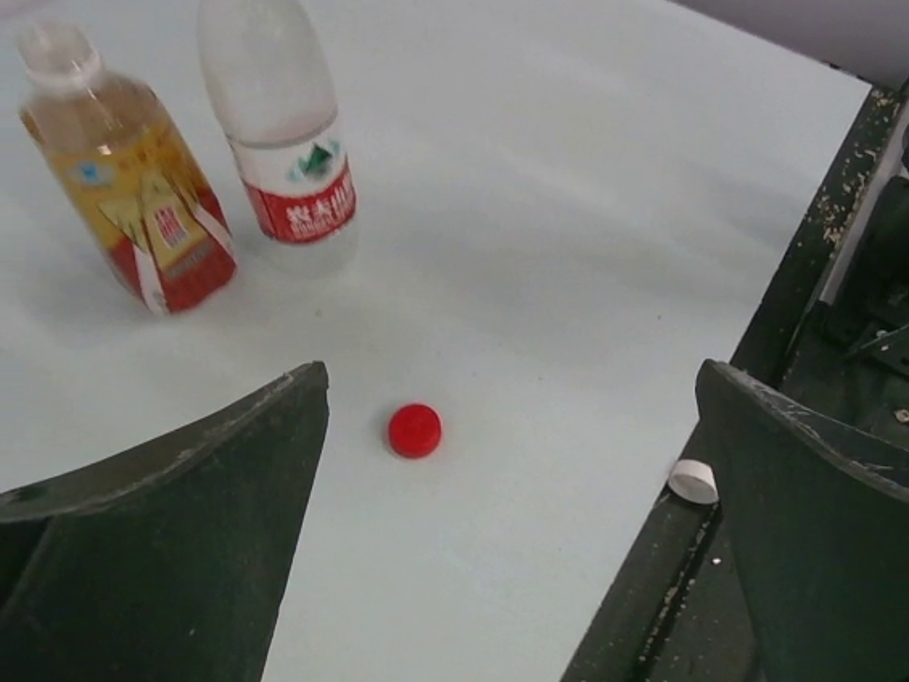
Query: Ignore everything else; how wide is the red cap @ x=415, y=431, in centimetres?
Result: Approximately 3.1 centimetres.
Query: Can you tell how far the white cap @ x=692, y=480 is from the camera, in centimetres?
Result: Estimated at 36.8 centimetres.
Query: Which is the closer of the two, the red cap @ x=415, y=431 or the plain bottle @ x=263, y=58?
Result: Closer: the plain bottle
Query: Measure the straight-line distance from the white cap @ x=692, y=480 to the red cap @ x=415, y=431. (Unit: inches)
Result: Close to 6.5 inches.
